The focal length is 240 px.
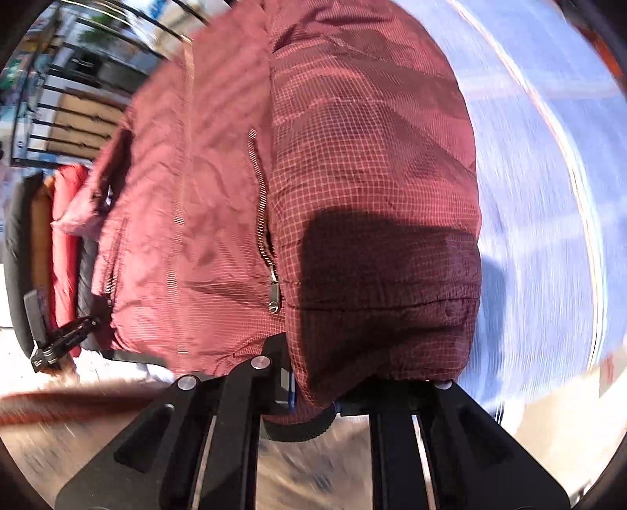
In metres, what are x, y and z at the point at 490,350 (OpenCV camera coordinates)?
(0.168, 0.088, 0.166)

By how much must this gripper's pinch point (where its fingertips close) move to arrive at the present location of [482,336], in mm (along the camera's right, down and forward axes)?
(157, 37, 42)

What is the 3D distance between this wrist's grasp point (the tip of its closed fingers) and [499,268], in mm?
177

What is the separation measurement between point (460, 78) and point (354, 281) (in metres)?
0.278

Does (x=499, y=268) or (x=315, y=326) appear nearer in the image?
(x=315, y=326)

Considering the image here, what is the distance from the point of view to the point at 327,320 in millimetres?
67

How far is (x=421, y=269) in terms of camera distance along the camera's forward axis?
0.067m

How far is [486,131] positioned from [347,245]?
0.761 ft

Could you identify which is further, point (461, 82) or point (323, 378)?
point (461, 82)

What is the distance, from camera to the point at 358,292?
0.067 metres

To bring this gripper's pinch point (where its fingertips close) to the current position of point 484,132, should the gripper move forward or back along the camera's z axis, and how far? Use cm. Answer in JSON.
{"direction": "forward", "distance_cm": 4.2}

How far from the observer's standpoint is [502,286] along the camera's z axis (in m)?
0.167

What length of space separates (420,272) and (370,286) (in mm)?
16

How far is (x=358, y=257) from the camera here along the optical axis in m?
0.068

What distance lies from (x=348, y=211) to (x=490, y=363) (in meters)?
0.218

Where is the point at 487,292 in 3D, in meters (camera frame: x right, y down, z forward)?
(0.160, 0.032, 0.173)

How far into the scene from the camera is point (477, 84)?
166 millimetres

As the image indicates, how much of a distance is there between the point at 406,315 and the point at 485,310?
0.562 feet

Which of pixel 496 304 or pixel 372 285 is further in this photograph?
pixel 496 304

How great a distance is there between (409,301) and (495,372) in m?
0.202

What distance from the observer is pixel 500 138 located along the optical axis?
0.539ft

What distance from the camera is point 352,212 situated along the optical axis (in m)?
0.067

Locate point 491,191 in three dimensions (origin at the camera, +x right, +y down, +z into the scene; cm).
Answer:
(16.9, -6.1, 17.3)

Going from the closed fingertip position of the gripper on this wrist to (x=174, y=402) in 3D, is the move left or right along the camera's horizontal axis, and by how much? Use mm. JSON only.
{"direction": "left", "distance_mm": 44}

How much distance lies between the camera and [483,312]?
6.83 inches
